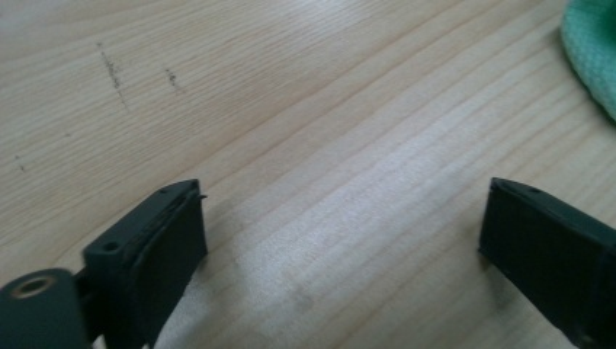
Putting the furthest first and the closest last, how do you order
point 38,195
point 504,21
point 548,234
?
point 504,21 > point 38,195 > point 548,234

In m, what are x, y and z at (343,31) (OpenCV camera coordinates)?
(0.015, -0.062, 0.135)

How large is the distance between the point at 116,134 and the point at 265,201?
0.214 ft

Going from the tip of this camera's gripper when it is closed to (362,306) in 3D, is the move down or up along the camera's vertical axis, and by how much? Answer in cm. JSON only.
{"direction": "down", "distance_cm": 3.1}

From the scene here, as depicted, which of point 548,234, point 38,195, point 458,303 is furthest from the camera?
point 38,195

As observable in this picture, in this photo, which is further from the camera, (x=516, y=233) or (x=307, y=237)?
(x=307, y=237)

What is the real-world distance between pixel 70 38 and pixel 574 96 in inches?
8.34

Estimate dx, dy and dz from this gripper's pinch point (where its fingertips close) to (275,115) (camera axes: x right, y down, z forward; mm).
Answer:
(-22, -30, 7)

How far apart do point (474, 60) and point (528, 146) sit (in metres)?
0.041

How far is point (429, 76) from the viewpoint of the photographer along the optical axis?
0.124m

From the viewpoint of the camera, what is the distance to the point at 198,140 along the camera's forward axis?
0.387 ft

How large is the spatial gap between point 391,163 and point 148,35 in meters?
0.120

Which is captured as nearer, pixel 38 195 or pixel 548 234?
pixel 548 234

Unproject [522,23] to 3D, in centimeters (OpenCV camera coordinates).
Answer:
(9.0, -6.4, 13.2)

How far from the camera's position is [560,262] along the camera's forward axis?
0.206 feet

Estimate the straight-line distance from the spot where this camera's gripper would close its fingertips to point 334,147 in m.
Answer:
0.017

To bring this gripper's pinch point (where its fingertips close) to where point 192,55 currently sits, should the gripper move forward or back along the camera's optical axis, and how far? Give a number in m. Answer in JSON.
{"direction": "forward", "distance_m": 0.021}

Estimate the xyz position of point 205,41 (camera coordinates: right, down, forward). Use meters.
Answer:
(-0.045, -0.058, 0.137)

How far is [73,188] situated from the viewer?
0.370 ft

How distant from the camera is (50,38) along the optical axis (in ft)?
0.469

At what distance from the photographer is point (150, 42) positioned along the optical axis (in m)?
0.139

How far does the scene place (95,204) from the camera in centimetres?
11.0

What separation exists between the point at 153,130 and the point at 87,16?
0.077m

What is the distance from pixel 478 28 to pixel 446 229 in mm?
90

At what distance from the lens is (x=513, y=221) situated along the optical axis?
7.4cm

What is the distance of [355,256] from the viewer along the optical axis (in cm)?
9.9

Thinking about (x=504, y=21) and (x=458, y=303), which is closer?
(x=458, y=303)
